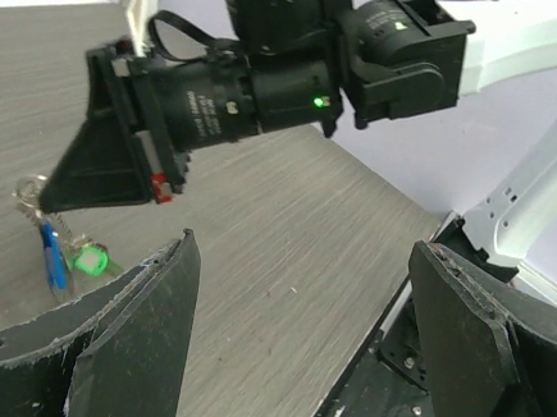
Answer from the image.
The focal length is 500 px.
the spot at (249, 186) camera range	67.8 cm
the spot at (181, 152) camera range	32.8 cm
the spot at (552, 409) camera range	6.4 cm
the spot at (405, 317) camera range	59.4 cm
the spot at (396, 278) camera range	66.0 cm
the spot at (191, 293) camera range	14.6 cm
